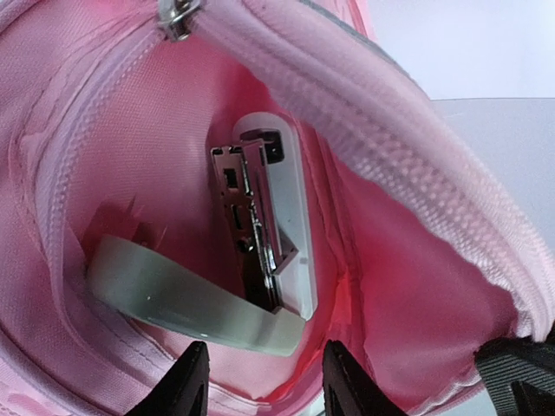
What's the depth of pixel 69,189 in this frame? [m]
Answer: 0.078 m.
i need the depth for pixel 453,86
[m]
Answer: 0.534 m.
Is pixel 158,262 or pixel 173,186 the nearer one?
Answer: Pixel 158,262.
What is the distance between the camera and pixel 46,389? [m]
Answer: 0.070 m.
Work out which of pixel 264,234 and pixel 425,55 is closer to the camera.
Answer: Pixel 264,234.
